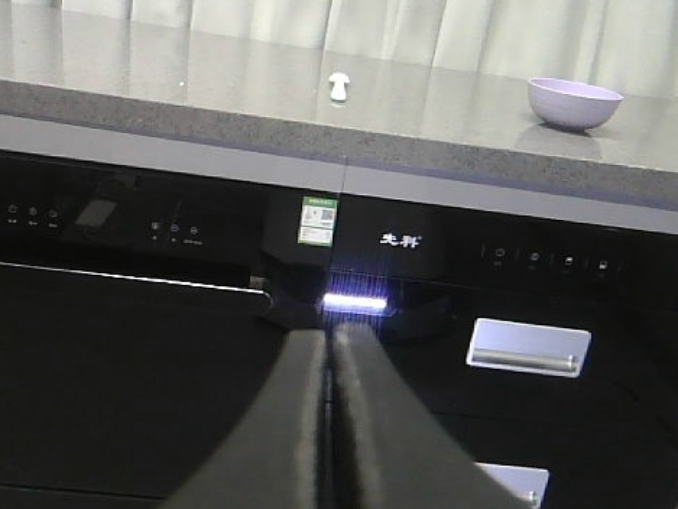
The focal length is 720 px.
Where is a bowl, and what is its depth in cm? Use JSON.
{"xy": [577, 106], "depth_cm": 97.9}
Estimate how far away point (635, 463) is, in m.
1.032
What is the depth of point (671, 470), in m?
1.039
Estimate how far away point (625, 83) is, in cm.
151.7
